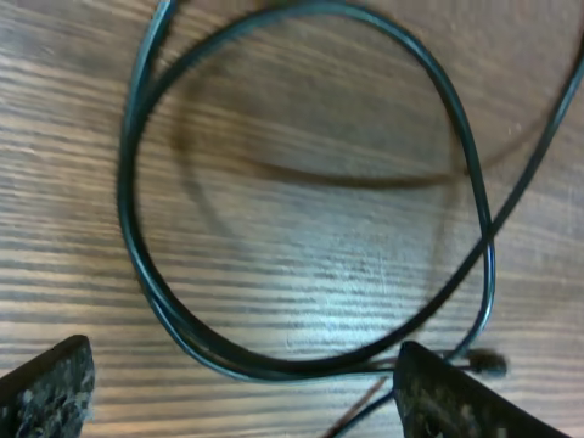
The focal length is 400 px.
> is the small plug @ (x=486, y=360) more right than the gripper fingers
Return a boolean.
true
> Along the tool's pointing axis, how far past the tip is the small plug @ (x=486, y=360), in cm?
About 7.0 cm, forward only.
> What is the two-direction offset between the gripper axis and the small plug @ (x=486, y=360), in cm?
It's 11.6 cm right and 7.3 cm down in the gripper's frame.
